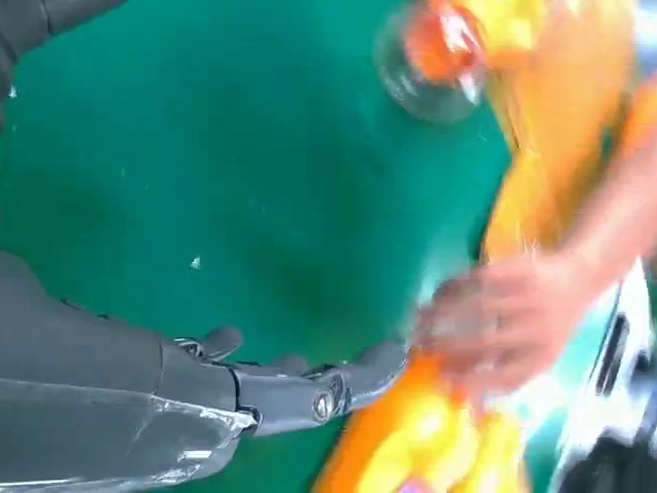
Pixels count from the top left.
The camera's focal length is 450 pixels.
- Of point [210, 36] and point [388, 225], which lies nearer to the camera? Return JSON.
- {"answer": "point [210, 36]"}
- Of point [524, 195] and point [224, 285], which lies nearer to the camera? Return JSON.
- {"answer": "point [224, 285]"}
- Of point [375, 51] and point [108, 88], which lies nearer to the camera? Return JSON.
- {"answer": "point [108, 88]"}
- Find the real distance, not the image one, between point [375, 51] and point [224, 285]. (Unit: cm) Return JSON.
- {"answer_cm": 16.6}
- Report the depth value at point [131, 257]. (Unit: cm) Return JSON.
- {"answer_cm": 18.2}
